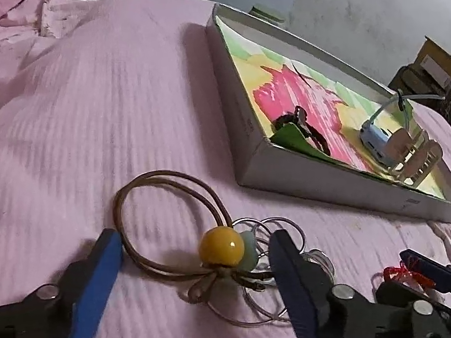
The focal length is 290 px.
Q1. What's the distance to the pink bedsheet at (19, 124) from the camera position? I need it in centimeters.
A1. Its depth is about 14.7 cm.

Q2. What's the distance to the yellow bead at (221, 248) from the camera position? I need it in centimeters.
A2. Its depth is about 10.5 cm.

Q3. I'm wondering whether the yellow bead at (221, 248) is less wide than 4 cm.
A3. Yes

